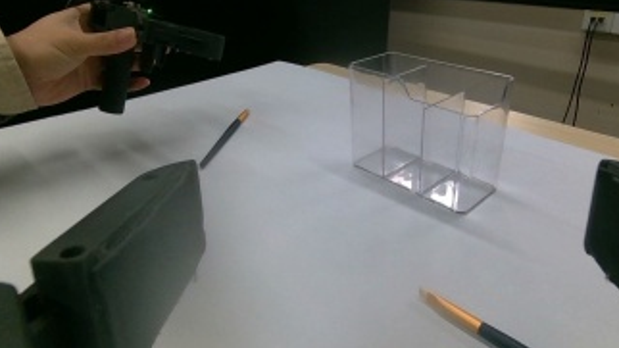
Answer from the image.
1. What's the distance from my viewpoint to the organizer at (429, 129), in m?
About 0.324 m from the camera.
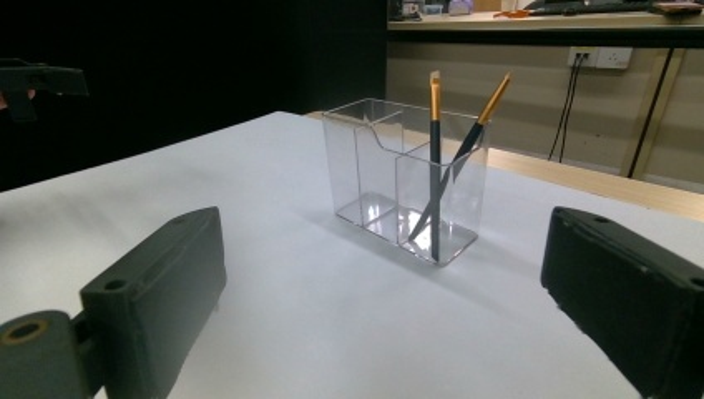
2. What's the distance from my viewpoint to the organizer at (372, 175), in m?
About 0.289 m from the camera.
